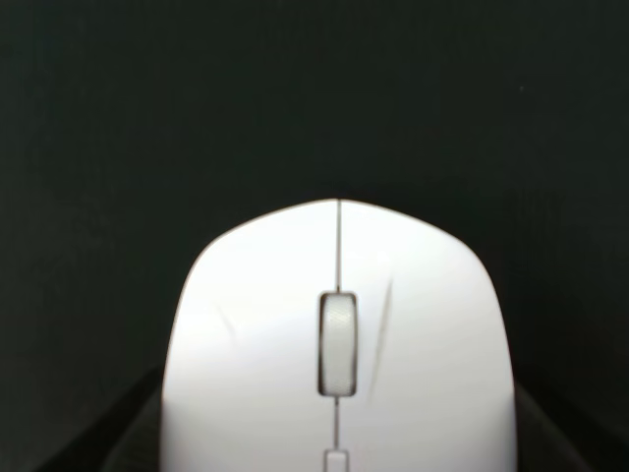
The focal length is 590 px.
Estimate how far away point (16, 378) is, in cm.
13.1
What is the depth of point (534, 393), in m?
0.103
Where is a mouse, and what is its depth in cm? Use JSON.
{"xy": [337, 344], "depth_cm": 9.9}
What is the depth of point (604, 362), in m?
0.131
